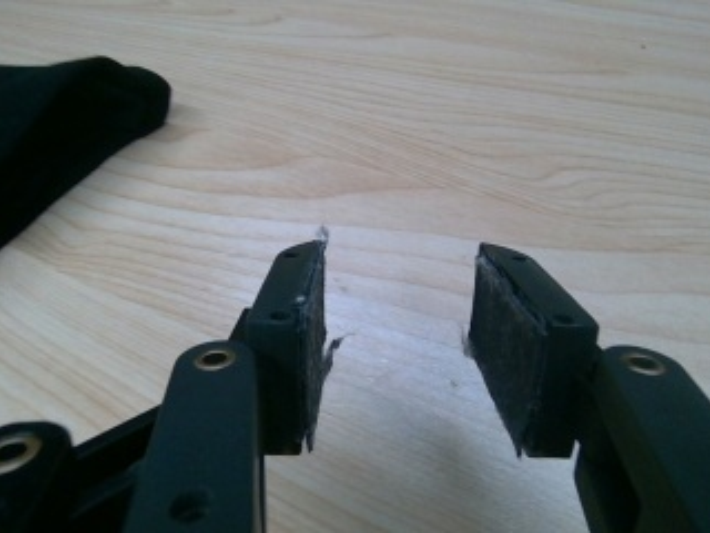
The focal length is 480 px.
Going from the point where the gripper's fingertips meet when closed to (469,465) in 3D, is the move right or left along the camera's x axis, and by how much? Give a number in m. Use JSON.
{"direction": "right", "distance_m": 0.019}

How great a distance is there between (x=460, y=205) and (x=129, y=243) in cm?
12.2

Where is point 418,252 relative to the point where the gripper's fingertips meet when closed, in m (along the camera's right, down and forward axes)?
(0.011, -0.013, 0.051)

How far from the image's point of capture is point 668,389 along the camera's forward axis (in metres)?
0.06

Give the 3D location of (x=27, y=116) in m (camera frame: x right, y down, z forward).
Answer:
(-0.117, -0.054, 0.173)

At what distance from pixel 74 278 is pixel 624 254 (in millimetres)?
188

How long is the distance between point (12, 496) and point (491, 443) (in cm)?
10.5

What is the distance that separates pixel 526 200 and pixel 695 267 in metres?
0.06

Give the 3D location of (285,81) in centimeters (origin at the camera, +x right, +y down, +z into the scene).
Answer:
(-3.3, -8.9, 23.0)

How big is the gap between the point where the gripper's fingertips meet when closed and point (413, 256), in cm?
5.2

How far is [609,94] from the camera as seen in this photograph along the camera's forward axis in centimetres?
20.2

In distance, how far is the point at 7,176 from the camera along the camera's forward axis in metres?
0.17

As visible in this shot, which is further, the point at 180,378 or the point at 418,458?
the point at 418,458

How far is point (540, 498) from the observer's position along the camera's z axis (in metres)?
0.12

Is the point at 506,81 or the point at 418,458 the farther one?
the point at 506,81

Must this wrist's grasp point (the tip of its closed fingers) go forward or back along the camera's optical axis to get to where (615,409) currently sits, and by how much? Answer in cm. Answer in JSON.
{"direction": "back", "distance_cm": 4.8}

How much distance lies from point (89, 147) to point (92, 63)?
1.36 inches

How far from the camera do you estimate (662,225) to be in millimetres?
160

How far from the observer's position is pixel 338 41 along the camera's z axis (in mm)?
247

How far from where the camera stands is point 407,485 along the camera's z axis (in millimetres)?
121

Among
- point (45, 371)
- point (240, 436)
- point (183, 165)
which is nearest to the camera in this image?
point (240, 436)

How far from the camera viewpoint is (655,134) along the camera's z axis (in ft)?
0.61

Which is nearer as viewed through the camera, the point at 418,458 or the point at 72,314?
the point at 418,458

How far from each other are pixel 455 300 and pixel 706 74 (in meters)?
0.16

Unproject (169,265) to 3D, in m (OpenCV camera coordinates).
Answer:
(-0.065, 0.000, 0.170)

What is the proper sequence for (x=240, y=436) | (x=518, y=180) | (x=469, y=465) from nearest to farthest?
(x=240, y=436) < (x=469, y=465) < (x=518, y=180)

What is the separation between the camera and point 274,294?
0.08 metres
